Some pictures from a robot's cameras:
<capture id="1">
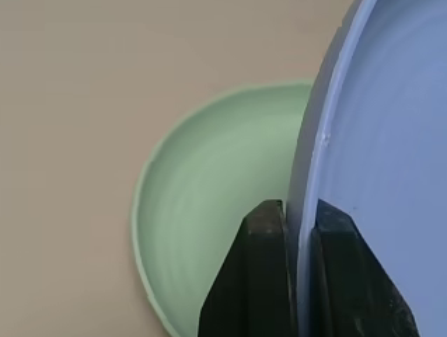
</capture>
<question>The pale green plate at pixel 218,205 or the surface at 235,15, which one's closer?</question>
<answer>the pale green plate at pixel 218,205</answer>
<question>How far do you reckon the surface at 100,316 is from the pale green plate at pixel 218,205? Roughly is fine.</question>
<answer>3 in</answer>
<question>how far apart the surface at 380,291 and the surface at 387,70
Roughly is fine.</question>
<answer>3 in</answer>
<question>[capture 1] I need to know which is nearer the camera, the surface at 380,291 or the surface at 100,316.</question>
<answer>the surface at 380,291</answer>
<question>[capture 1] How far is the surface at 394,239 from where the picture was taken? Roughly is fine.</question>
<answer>6 in</answer>
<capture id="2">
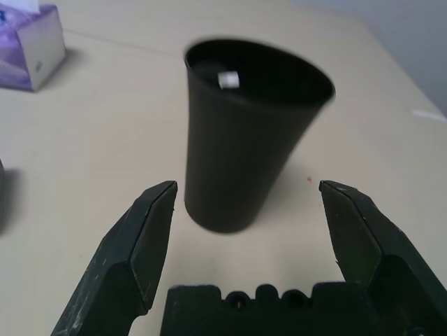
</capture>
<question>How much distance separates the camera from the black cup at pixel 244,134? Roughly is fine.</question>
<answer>5 in</answer>
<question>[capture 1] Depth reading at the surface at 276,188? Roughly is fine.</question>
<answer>11 in</answer>
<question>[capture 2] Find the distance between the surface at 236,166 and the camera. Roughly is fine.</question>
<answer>6 in</answer>
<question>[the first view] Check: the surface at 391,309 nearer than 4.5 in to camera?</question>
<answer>yes</answer>
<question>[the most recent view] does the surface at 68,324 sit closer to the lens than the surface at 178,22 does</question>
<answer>yes</answer>
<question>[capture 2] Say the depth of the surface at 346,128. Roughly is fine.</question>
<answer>14 in</answer>
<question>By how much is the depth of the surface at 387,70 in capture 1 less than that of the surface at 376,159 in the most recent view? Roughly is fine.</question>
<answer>7 in</answer>
